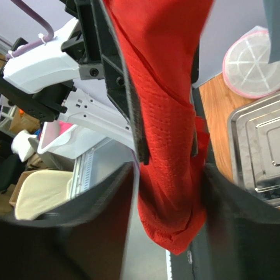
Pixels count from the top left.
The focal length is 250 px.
**Question:** At what distance from the camera does the napkin located at <170, 134> appear?
Options: 0.142 m | 0.052 m | 0.086 m
**Answer:** 0.086 m

**Question:** sideways move needed to align with the napkin located at <170, 134>?
**Answer:** right: 0.002 m

